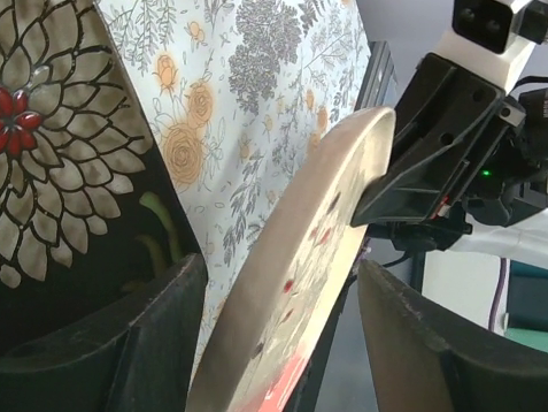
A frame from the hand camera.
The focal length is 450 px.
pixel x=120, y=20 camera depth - 10 in.
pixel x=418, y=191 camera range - 12 in.
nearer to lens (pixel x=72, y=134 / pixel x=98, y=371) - Pixel x=98, y=371.
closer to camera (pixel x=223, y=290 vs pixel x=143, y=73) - Pixel x=143, y=73.
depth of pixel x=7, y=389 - 2 in.
